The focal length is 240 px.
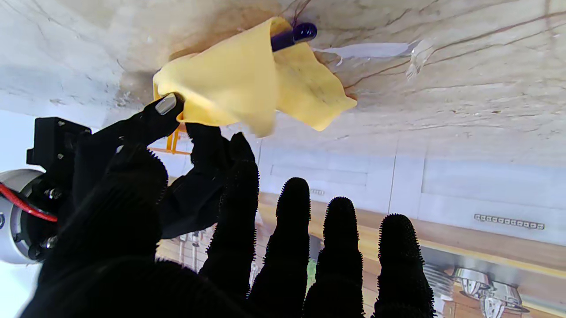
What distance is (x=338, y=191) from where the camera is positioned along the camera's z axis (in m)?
0.53

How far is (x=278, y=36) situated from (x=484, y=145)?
11.38 inches

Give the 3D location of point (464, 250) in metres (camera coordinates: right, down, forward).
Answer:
(0.299, 0.132, 0.380)

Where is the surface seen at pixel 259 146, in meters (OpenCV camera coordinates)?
(-0.049, -0.057, 0.680)

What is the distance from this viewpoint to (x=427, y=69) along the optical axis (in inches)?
4.95

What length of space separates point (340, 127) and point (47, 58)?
28.3 centimetres

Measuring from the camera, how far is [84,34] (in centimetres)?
14.3

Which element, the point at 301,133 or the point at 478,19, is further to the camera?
the point at 301,133

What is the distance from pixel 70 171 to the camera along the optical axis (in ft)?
0.65

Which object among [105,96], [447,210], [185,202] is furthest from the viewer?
[447,210]

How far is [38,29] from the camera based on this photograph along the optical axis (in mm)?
143

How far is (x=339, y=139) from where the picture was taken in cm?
37.2

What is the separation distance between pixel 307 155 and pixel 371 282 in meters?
0.30

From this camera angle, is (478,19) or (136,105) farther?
(136,105)

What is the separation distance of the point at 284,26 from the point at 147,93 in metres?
0.21

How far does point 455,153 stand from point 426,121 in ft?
0.58

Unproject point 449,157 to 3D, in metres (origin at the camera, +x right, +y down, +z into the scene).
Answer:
(0.278, -0.016, 0.387)

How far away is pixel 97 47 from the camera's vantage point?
158 mm

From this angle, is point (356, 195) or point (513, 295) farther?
point (356, 195)

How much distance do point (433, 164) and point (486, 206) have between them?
10.0 centimetres

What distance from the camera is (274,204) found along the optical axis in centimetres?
63.0

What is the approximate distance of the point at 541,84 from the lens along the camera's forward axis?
0.403ft

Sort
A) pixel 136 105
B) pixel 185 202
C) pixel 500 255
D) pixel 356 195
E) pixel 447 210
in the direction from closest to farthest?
1. pixel 185 202
2. pixel 136 105
3. pixel 500 255
4. pixel 447 210
5. pixel 356 195
